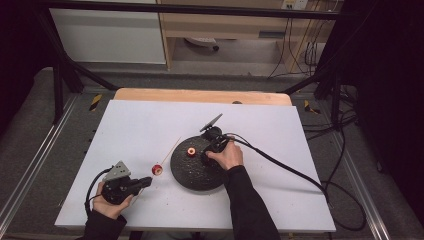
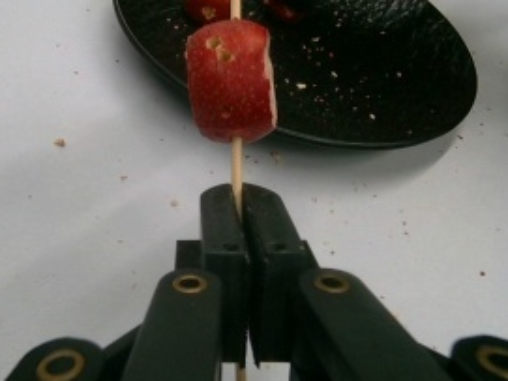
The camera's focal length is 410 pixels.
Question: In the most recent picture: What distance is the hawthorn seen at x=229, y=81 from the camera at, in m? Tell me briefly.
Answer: Approximately 0.09 m.

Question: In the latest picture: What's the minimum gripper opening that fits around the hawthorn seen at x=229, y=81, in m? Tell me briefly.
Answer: The hawthorn seen at x=229, y=81: about 0.02 m.

